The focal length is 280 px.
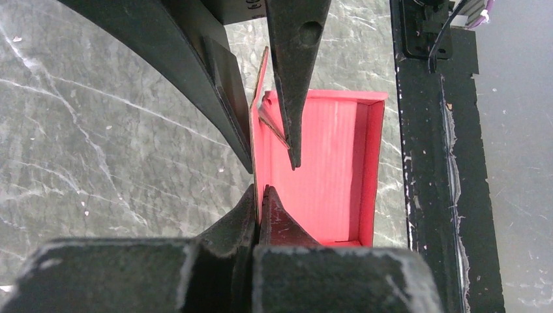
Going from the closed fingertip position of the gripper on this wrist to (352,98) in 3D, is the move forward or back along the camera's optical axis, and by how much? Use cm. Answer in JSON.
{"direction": "forward", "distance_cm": 4.1}

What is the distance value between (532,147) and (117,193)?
0.533m

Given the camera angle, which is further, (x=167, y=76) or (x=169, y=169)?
(x=169, y=169)

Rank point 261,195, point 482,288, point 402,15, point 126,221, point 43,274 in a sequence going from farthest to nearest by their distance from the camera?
point 402,15
point 482,288
point 126,221
point 261,195
point 43,274

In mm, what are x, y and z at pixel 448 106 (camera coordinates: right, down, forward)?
(231, -69, 372)

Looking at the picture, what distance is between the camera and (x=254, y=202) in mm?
114

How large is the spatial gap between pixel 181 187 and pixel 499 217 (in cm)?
39.8

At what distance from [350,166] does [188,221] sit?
0.189 m

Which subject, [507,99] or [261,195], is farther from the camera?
[507,99]

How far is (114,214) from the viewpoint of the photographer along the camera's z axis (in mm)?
295

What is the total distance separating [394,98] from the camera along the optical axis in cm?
36.7

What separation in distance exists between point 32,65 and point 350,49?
373 mm

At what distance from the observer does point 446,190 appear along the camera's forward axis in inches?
14.03

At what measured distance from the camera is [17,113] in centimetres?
29.6

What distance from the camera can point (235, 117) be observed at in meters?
0.119

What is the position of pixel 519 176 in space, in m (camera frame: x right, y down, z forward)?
(0.327, 0.024, 0.374)

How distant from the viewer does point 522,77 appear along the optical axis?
400 mm

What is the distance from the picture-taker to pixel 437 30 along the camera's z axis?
38.1 centimetres

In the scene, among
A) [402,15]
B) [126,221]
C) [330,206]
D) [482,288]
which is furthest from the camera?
[402,15]

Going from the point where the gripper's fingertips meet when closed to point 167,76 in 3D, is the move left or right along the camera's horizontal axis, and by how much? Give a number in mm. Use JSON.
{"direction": "left", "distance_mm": 31}

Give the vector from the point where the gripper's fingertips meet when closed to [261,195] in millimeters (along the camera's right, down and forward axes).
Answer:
(0, -1, -26)

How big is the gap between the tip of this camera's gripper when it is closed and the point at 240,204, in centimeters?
3.8

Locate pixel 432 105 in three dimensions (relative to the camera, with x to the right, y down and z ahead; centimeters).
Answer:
(20.8, -7.0, 37.3)

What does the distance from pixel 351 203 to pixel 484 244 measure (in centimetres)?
25.6

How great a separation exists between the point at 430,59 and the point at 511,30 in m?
0.154

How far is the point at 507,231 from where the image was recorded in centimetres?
35.8

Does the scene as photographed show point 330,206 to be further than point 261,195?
Yes
